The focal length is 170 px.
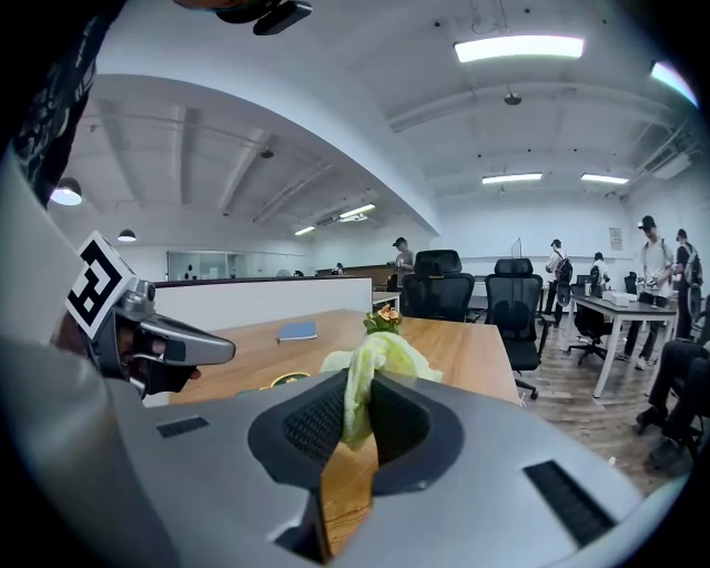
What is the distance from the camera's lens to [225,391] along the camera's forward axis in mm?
256

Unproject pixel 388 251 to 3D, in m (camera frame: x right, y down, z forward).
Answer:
(1.014, -1.210, 5.460)

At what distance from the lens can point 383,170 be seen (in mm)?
1991

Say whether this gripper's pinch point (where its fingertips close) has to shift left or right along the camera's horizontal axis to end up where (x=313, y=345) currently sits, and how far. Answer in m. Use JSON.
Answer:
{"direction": "left", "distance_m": 0.147}

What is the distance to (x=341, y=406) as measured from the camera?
0.089 metres

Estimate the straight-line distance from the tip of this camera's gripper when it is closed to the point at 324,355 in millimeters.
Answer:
401

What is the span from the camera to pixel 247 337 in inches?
22.94

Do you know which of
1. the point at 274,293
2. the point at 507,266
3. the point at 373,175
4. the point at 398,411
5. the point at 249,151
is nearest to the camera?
the point at 398,411

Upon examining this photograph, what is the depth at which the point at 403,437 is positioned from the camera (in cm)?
6.5

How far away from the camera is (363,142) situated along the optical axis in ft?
5.431

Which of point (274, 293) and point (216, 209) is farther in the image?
point (216, 209)

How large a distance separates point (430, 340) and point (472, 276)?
2.564 ft

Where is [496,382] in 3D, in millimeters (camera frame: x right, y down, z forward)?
(298, 205, 271)

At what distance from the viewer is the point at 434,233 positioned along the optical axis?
4297mm

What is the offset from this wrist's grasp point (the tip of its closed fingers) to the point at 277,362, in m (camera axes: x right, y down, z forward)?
(-0.213, 0.151, 0.303)

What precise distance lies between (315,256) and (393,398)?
6473 millimetres

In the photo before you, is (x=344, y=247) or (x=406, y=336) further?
(x=344, y=247)

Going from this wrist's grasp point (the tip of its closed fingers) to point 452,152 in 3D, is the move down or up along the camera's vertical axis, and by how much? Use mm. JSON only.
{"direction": "up", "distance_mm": 2887}

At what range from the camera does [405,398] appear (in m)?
0.067

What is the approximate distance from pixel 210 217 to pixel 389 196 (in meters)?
5.516

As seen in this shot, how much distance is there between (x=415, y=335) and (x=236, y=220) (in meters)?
6.475

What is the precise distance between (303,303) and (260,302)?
0.277 metres

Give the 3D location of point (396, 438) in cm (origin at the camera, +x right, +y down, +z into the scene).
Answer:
(2.0, 8.0, 6.9)

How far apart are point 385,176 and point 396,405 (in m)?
2.536

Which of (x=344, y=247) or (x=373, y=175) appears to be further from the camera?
(x=344, y=247)

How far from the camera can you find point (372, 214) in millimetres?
5441

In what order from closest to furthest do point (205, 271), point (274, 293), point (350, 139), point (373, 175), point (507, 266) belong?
1. point (274, 293)
2. point (507, 266)
3. point (350, 139)
4. point (373, 175)
5. point (205, 271)
